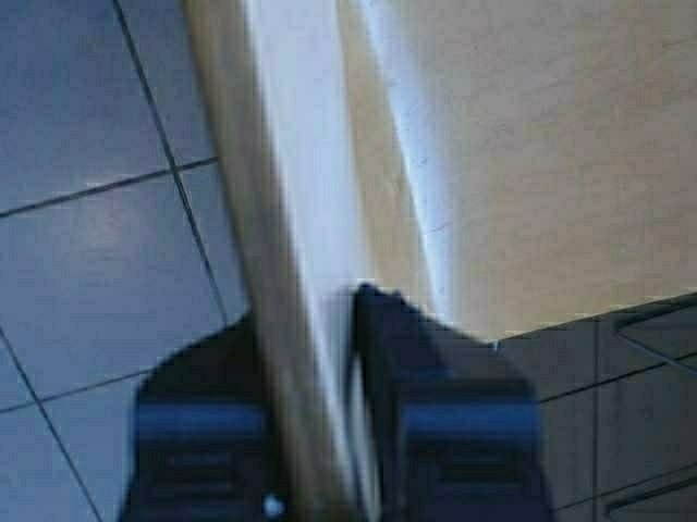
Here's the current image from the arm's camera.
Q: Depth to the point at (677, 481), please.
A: 55.5 in
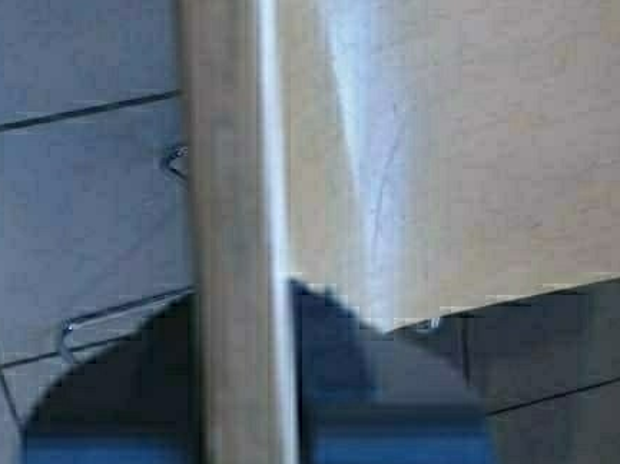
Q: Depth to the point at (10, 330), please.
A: 40.9 in
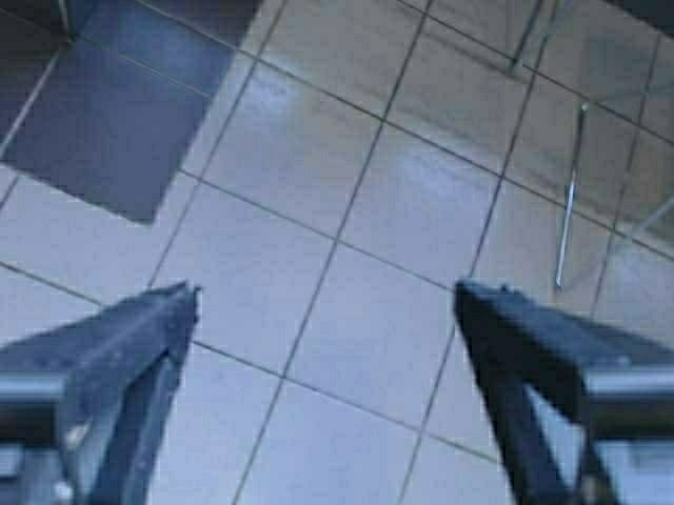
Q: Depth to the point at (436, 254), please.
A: 54.4 in
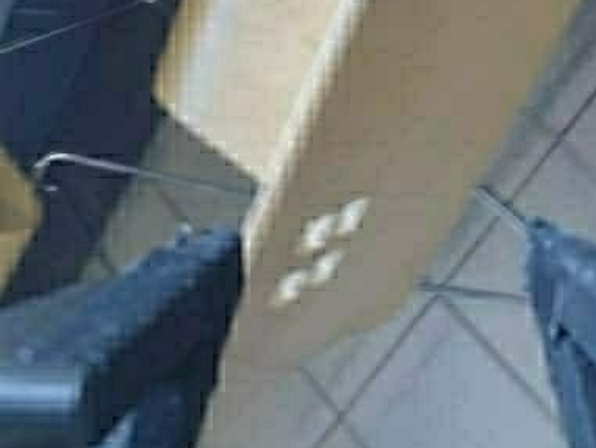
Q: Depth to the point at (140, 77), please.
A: 66.1 in
